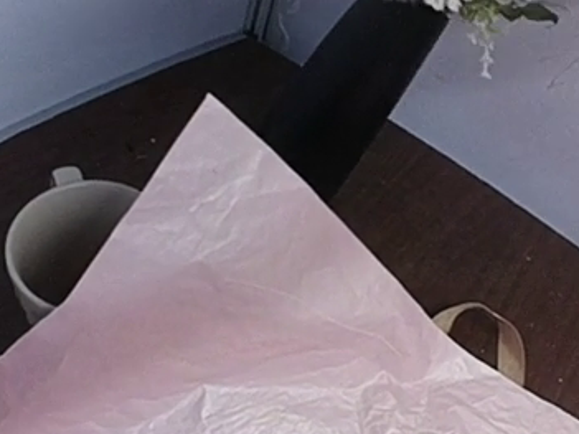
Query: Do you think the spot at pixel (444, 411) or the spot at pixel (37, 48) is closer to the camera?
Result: the spot at pixel (444, 411)
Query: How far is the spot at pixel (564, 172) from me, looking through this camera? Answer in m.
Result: 0.635m
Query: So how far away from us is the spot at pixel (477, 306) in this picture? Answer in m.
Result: 0.480m
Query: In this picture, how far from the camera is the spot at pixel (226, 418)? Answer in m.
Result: 0.341m
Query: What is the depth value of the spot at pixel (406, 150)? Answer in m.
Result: 0.649m
